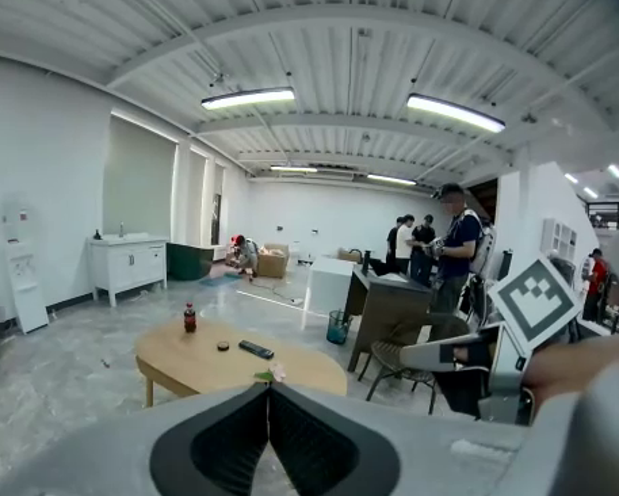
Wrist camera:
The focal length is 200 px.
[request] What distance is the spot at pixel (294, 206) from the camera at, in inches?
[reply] Roughly 225.2 inches from the viewpoint.
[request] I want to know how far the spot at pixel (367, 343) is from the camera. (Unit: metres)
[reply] Looks like 1.439 metres.
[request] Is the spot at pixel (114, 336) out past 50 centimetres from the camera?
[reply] Yes.
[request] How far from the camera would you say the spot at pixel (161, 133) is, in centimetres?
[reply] I'd say 280.1 centimetres.
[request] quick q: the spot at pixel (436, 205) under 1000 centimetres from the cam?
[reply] Yes.
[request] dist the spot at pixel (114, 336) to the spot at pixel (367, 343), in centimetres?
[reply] Straight line: 216.4 centimetres.
